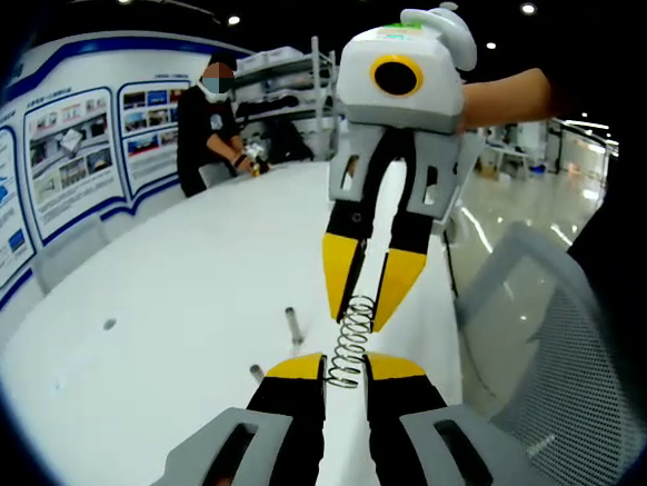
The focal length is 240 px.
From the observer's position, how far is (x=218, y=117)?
1285mm

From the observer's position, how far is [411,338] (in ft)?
0.922

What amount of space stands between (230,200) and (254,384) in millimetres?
862

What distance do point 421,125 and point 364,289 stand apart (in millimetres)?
299

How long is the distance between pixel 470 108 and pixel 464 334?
0.987ft

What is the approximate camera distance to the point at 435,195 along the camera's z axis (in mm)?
123

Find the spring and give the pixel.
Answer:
(352,339)

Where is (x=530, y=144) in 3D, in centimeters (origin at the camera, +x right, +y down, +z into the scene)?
(410.8, -201.8, 302.7)

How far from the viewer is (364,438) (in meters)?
0.171

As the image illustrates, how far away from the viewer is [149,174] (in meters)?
1.775

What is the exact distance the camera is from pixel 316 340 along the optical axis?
0.973 feet

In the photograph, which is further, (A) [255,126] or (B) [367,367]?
(A) [255,126]

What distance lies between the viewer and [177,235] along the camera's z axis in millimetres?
680

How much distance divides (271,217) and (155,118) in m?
2.133

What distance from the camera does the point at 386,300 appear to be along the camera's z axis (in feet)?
0.390

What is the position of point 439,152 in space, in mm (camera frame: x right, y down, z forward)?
(71, -56, 125)

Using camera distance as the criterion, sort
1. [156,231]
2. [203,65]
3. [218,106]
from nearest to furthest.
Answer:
[156,231], [218,106], [203,65]

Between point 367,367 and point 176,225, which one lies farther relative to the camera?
point 176,225
